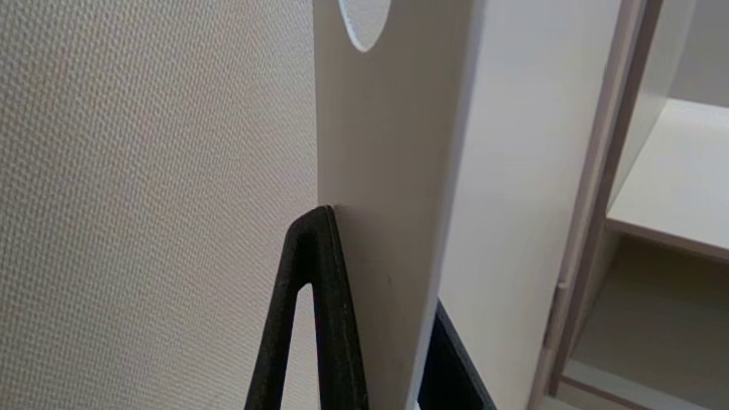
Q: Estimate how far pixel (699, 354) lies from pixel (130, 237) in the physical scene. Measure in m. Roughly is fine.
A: The distance is about 1.20 m.
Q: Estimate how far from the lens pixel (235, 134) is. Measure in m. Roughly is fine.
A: That's 0.21 m.
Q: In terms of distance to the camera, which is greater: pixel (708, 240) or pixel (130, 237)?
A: Pixel (708, 240) is further.
